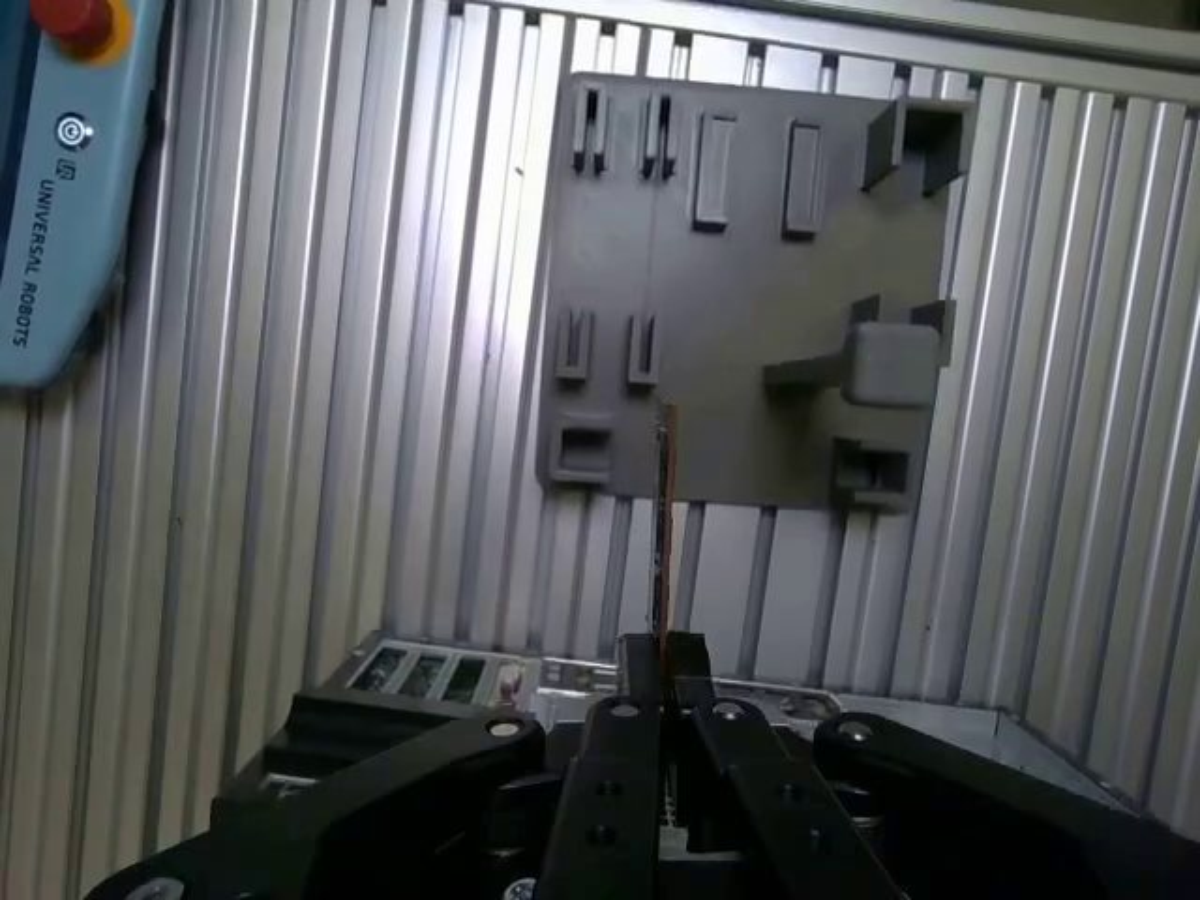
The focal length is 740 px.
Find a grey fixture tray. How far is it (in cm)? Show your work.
Location: (743, 270)
Opposite edges: (735, 501), (766, 90)
Apparent size = sqrt((766 - 735)^2 + (501 - 90)^2) = 412 px
Physical size: about 21.4 cm
Distance from the camera = focal length * physical size / apparent size = 740 * 21.4 / 412 = 38.4 cm
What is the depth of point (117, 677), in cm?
40.2
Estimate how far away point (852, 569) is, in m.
0.407
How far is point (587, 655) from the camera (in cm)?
40.7
